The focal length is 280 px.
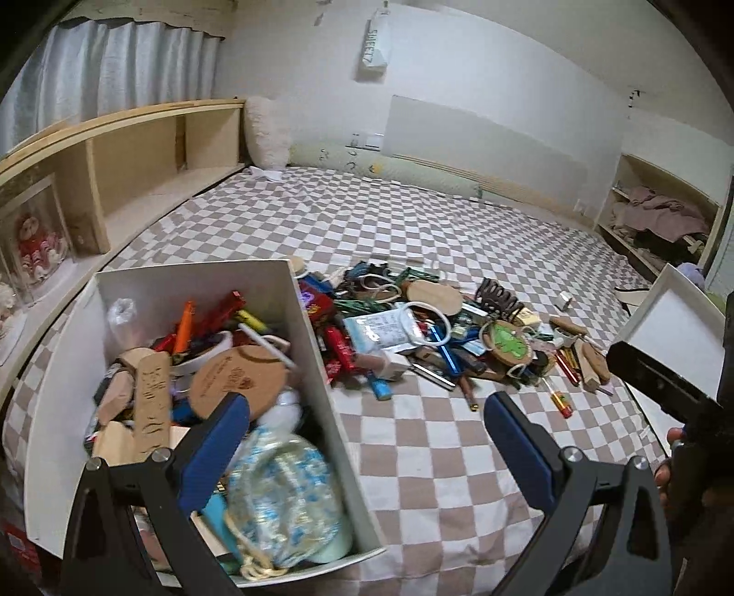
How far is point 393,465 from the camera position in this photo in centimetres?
26.7

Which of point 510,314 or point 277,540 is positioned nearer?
point 277,540

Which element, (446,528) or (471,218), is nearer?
(446,528)

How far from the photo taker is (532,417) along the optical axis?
332mm

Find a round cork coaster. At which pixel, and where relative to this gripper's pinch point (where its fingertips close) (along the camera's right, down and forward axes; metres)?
(239, 383), offset (-0.111, 0.026, 0.097)

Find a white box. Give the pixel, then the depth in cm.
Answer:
(317,366), 21.8 cm

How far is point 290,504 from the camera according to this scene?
14.5 centimetres

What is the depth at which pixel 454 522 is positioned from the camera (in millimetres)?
214

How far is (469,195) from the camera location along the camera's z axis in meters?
1.13

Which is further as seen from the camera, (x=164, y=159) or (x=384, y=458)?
(x=164, y=159)

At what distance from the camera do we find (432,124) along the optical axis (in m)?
1.06

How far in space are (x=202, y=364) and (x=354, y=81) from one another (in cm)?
130.2

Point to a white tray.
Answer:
(675, 321)

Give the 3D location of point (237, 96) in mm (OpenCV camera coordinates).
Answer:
(-612, -1056, 952)

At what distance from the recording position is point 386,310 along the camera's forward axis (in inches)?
16.06

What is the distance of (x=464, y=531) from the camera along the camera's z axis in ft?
0.68

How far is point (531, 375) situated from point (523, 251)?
573mm

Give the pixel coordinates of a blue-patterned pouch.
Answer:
(285, 494)

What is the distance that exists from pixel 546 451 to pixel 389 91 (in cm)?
138.4

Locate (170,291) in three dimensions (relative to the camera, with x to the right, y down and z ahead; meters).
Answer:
(-0.232, -0.028, 0.280)

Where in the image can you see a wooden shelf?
(137, 183)

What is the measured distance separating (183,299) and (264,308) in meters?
0.11
